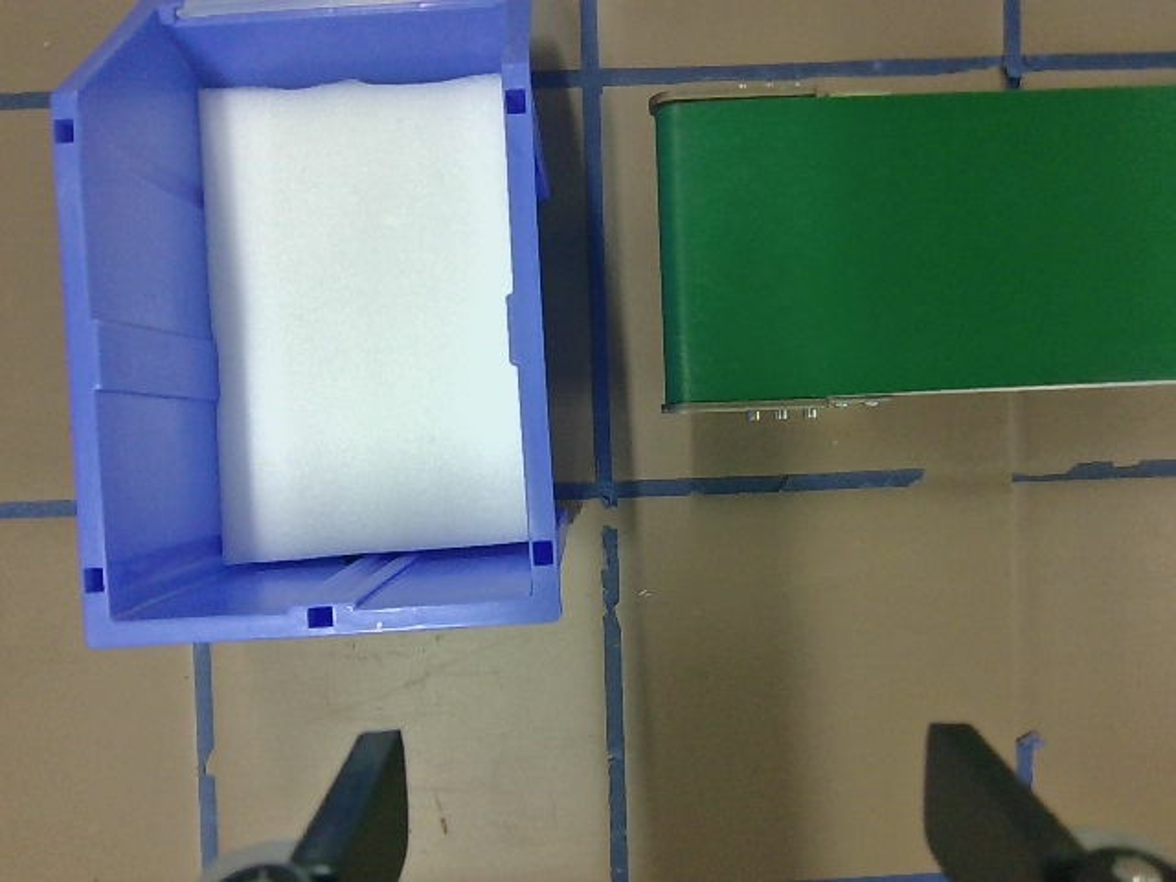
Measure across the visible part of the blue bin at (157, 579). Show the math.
Actual span ≈ 20.2 cm
Opposite edges: (68, 328), (540, 300)
Span in the image = √((540 - 68)² + (328 - 300)²) = 473 px
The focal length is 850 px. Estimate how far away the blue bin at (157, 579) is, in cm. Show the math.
Depth = focal length · actual span / span in the image = 850 · 20.2 / 473 = 36.3 cm
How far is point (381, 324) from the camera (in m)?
0.453
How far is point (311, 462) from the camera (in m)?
0.453
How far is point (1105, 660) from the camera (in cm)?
49.0
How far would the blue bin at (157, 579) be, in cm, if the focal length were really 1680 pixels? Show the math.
Depth = focal length · actual span / span in the image = 1680 · 20.2 / 473 = 71.7 cm
